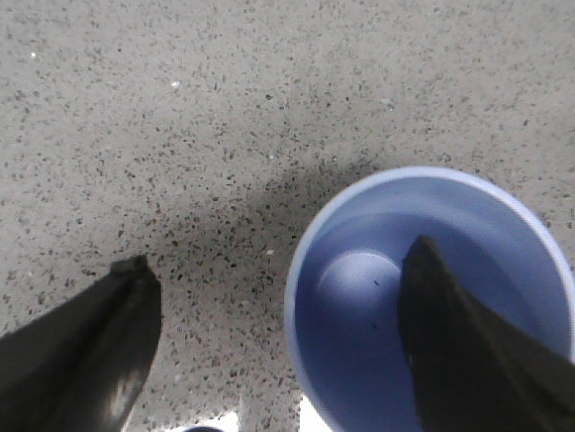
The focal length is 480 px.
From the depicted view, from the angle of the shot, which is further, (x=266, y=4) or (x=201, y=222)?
(x=266, y=4)

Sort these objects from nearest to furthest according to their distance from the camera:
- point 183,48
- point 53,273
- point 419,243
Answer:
point 419,243, point 53,273, point 183,48

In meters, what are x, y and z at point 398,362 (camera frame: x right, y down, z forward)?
(0.050, 0.065, 0.223)

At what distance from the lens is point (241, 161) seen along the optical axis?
0.802 feet

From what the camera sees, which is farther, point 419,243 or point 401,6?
point 401,6

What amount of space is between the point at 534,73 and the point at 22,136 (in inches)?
10.53

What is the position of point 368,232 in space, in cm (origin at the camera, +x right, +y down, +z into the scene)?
(3.6, 0.7, 21.3)

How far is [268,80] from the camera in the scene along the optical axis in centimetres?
25.2

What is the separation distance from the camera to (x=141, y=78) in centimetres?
25.1

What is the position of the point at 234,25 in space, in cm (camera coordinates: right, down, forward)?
(-2.9, -10.3, 25.7)

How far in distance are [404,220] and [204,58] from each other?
0.14 meters

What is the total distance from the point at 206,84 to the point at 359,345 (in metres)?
0.15

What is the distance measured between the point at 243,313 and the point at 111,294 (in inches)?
5.70

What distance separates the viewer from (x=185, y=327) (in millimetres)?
231

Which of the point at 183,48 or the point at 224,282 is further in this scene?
the point at 183,48

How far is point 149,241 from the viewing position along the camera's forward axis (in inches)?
9.32

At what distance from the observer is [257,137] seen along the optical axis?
24.7 cm

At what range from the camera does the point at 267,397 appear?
0.23 metres

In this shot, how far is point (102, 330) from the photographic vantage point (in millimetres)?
86

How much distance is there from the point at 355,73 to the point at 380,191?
0.420ft

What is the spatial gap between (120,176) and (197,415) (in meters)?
0.12

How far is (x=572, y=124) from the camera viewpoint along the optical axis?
9.90 inches

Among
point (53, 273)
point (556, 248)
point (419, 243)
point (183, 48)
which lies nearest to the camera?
point (419, 243)
